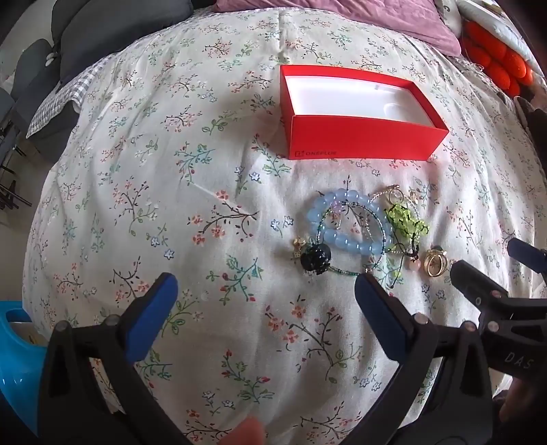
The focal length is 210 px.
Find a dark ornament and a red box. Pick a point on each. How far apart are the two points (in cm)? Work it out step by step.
Dark ornament: at (314, 258), depth ≈ 14.7 cm
Red box: at (321, 135), depth ≈ 16.7 cm
Offset across the image ≈ 10.1 cm
Depth offset = 16.7 - 14.7 = 2.0 cm
Straight-line distance = √(offset across the image² + depth offset²) = √(10.1² + 2.0²) = 10.3 cm
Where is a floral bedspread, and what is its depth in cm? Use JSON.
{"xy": [173, 175], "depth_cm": 19.5}
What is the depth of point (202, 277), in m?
0.154
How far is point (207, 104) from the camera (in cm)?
23.4
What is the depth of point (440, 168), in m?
0.183
